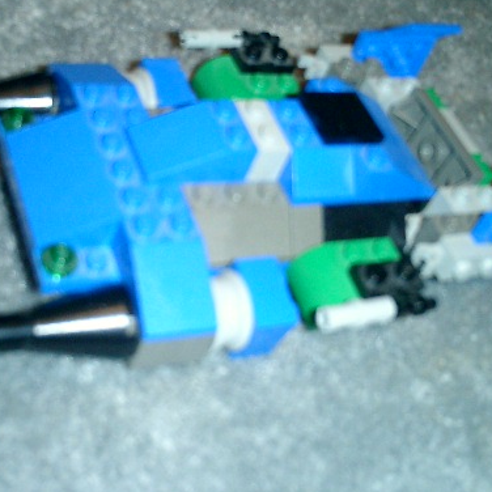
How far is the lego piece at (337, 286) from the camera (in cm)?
19.6
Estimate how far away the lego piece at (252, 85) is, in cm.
23.3
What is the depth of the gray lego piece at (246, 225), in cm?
19.5
